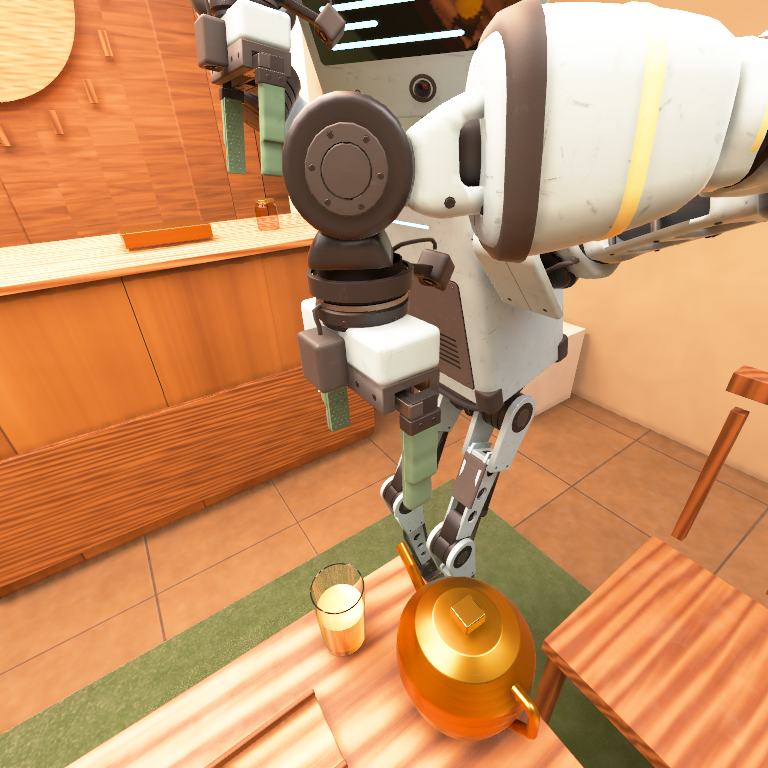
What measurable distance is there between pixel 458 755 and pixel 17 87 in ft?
9.493

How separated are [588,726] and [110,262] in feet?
6.352

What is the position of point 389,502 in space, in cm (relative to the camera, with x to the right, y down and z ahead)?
(1.6, 34.8, 117.9)

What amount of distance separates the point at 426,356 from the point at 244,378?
149.6 cm

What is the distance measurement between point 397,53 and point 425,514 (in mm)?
1536

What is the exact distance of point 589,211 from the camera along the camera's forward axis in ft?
0.642

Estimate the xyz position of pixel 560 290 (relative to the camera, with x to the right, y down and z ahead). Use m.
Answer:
(0.335, -0.178, 0.763)

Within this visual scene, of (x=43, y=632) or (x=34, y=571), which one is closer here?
(x=43, y=632)

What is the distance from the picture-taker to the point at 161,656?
1.252 meters

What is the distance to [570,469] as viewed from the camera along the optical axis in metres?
1.914

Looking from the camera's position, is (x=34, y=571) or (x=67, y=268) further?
(x=34, y=571)

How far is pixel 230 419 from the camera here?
5.382 feet

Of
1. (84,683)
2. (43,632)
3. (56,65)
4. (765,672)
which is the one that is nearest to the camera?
(765,672)

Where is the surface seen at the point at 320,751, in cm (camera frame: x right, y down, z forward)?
(-7.4, 42.8, 46.8)

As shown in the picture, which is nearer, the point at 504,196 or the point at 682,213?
the point at 504,196

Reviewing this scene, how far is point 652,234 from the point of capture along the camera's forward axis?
370mm

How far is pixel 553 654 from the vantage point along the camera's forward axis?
813 millimetres

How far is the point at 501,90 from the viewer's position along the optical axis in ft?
0.578

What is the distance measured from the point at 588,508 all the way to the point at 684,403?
79.0 centimetres

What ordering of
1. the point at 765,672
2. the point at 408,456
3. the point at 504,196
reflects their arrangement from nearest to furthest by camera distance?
the point at 504,196 → the point at 408,456 → the point at 765,672

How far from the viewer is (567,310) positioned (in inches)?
92.05

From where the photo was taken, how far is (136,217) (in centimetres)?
234.8

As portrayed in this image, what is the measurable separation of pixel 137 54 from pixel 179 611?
8.686 ft
